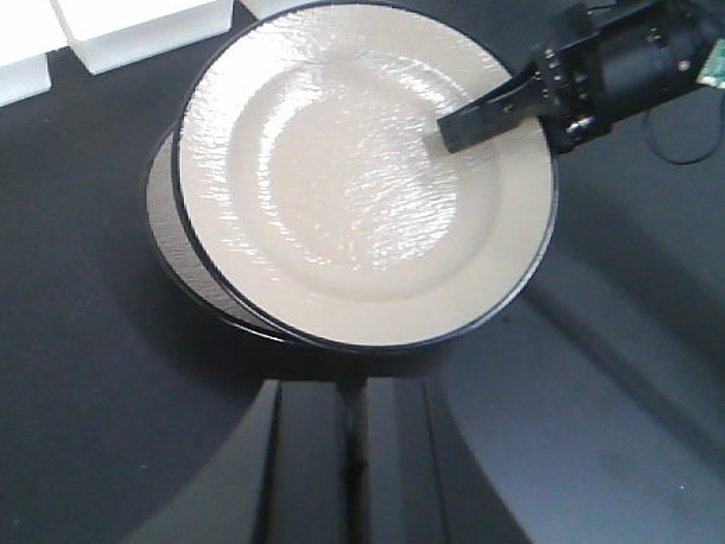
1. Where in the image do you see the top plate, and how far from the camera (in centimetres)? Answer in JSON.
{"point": [357, 186], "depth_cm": 41.3}
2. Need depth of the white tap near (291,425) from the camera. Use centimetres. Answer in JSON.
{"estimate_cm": null}
